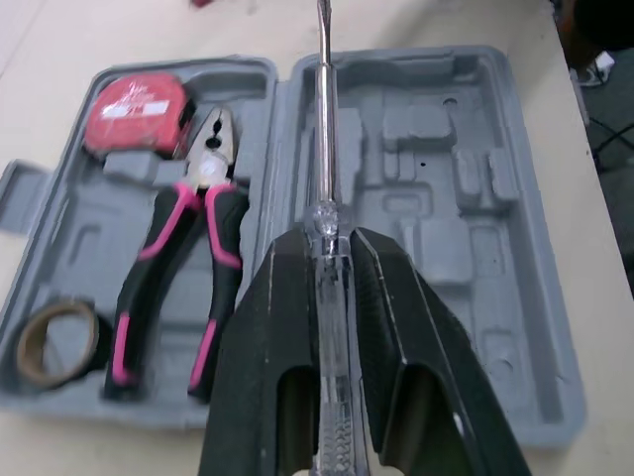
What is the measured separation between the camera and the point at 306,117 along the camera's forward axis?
0.213 meters

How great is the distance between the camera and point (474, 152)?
0.188 metres

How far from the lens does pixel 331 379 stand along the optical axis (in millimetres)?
88

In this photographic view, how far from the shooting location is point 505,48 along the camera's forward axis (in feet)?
0.738

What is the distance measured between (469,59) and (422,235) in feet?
0.356

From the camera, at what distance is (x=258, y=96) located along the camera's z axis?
9.23 inches

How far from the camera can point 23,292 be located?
0.645 feet

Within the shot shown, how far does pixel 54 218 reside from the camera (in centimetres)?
21.3

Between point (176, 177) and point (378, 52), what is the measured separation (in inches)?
5.23

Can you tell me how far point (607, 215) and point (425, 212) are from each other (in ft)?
0.264

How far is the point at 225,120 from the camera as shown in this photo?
219 millimetres

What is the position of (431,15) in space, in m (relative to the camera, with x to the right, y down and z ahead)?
(0.073, -0.143, 0.249)

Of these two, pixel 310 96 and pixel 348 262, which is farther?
pixel 310 96

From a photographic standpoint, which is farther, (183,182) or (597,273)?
(183,182)

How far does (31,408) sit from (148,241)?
0.286ft

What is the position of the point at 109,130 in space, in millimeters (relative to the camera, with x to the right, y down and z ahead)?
(-120, -61, 223)

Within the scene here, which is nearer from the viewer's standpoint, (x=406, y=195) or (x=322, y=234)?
(x=322, y=234)
